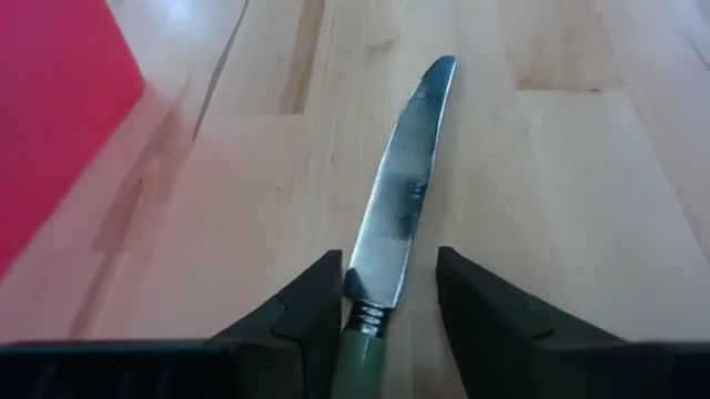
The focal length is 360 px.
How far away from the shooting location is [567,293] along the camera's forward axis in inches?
3.94

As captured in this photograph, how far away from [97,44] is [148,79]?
0.034 m

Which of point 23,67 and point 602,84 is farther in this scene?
point 602,84

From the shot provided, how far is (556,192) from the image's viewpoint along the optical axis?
0.118 m

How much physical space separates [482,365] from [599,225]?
66 mm

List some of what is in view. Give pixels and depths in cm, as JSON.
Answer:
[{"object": "handle", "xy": [361, 349], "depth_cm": 9.1}]

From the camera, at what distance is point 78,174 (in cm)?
14.1

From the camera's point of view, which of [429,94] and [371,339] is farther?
[429,94]

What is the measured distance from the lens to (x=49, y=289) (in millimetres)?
125

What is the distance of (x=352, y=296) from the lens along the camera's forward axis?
0.099m

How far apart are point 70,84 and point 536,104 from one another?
6.84 inches

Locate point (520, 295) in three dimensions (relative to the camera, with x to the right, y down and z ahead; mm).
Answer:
(34, 19, 74)

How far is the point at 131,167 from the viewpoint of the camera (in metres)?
0.145

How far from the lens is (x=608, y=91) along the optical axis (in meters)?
0.139

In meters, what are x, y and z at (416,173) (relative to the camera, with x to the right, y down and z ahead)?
(0.020, -0.010, 0.120)

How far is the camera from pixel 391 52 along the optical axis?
159 mm

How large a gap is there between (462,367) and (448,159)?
0.070m

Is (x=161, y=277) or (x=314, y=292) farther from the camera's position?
(x=161, y=277)
